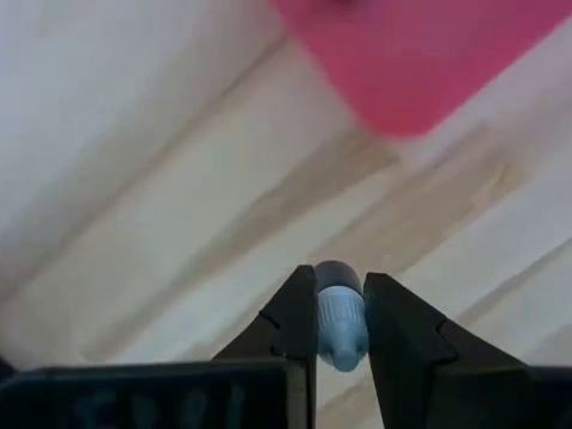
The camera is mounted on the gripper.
**please estimate depth for the small whitish-capped bottle near column 339, row 324
(Unit: centimetres) Answer in JSON.**
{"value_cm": 9.1}

**Tell me how far into the scene pixel column 69, row 50 sits, measured from the camera. (Unit: centimetres) Answer in JSON.**
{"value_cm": 21.2}

**how far pixel column 69, row 36 from the small whitish-capped bottle near column 339, row 324
(Unit: centimetres) Answer in JSON.**
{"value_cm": 21.1}

**So how far away from us is pixel column 243, row 50 in this picture? (Unit: centimetres) Answer in JSON.**
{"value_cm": 20.3}

